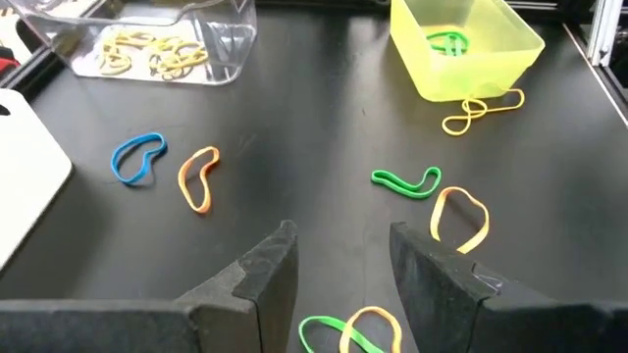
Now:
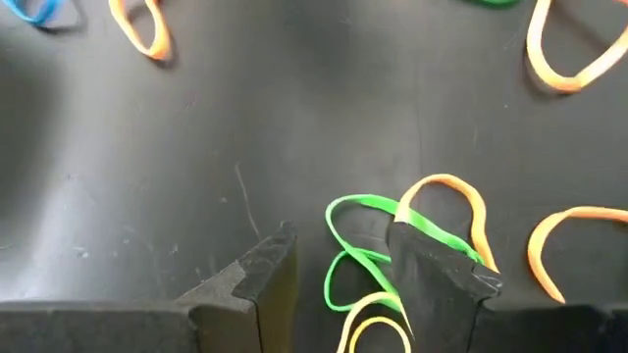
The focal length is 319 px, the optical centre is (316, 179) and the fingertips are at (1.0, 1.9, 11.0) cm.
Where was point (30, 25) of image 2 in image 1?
[122, 183]
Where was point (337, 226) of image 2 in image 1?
[306, 337]
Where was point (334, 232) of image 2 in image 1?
[303, 342]
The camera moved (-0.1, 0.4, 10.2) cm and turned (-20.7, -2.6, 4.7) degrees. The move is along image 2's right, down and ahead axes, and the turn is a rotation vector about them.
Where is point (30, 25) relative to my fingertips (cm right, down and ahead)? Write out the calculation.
Match in image 1: (122, 183)
Lens distortion: small
With the camera's turn undone = (122, 183) rotated by (20.7, 2.6, -4.7) degrees = (128, 81)
Disparity in x = 128 - 30 = 98 px
Pixels from centre = 128 - 316 = -188 px
Depth = (focal length * move right - pixels from centre * move ahead) / disparity = (319 * (-0.1) - (-188) * 10.2) / 98 = (-31.9 - (-1917.6)) / 98 = 1885.7 / 98 = 19.2 cm
Right of the camera ≈ -17.4 cm
Down from the camera ≈ -9.4 cm
Offset = (right, down, depth) - fingertips = (-17.4, -9.4, 19.2) - (1.0, 1.9, 11.0) = (-18.4, -11.3, 8.2) cm
Between the fingers? no
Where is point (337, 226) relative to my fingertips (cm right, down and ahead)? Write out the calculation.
Match in image 1: (306, 337)
Lens distortion: small, but there's too little parallax to triangulate reliably
Depth ≈ 15.4 cm
Right of the camera = (x - centre x) * depth / focal length = (337 - 316) * 15.4 / 319 = 1.0 cm
Down from the camera = (y - centre y) * depth / focal length = (226 - 179) * 15.4 / 319 = 2.3 cm
Offset = (right, down, depth) - fingertips = (1.0, 2.3, 15.4) - (1.0, 1.9, 11.0) = (0.0, 0.4, 4.4) cm
Between the fingers? no
